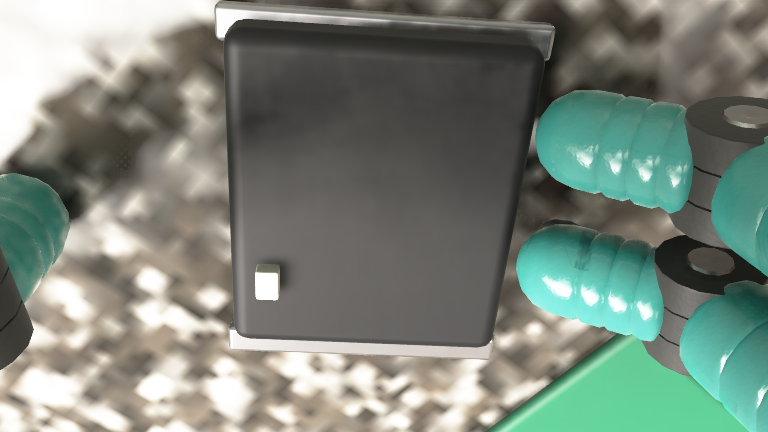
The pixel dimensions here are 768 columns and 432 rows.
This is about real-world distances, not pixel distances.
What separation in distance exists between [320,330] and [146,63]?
0.185 feet

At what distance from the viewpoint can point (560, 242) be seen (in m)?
0.12

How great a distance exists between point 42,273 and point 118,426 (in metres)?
0.06

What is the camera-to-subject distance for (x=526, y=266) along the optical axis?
0.391 feet

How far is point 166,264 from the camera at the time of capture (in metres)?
0.14

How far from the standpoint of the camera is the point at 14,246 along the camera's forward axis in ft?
0.36

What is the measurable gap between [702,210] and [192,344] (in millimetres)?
101

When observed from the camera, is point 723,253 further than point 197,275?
No

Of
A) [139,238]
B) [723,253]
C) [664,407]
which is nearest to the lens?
[723,253]

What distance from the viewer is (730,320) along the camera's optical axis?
0.10m

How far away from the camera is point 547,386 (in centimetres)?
15.5

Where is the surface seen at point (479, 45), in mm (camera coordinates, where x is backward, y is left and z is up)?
(-110, -15, 26)

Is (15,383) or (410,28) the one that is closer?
(410,28)

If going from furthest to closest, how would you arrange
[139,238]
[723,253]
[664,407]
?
1. [664,407]
2. [139,238]
3. [723,253]

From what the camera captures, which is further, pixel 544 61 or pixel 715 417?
pixel 715 417

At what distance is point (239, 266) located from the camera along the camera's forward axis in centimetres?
12.8

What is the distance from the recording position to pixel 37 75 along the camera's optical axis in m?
0.12

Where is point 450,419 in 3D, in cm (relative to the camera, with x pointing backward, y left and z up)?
(-16.2, -1.5, -4.6)

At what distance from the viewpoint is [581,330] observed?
0.15 m

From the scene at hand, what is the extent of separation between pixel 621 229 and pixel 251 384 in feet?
0.27

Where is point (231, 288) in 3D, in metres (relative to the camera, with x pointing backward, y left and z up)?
(-0.142, 0.030, -0.014)

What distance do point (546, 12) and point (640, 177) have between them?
0.03 m

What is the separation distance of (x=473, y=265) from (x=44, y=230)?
7.2 centimetres
